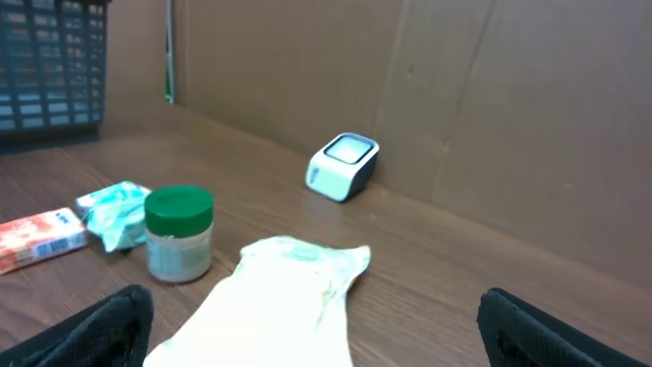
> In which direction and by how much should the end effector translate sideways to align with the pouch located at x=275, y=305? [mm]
Should be 45 mm to the left.
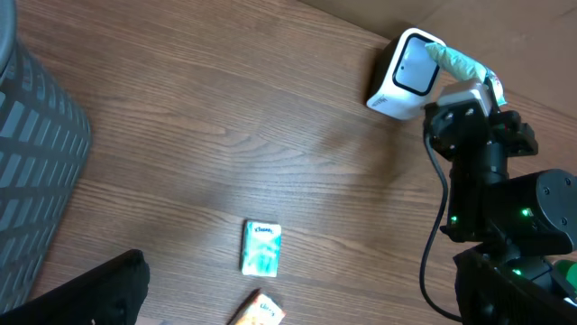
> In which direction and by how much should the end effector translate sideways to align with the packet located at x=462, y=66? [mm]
Should be 232 mm to the right.
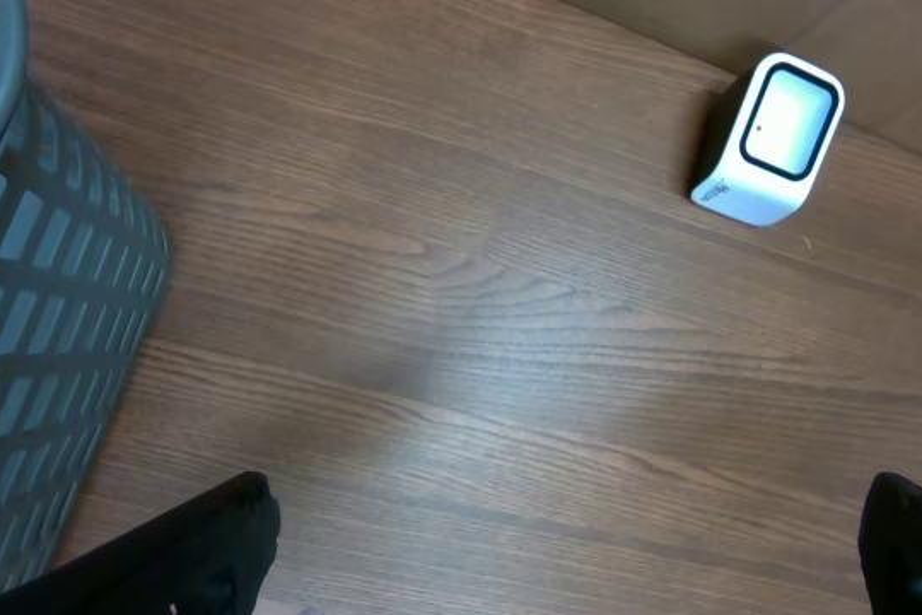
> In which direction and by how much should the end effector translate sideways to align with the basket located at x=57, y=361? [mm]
Should be 230 mm to the left.
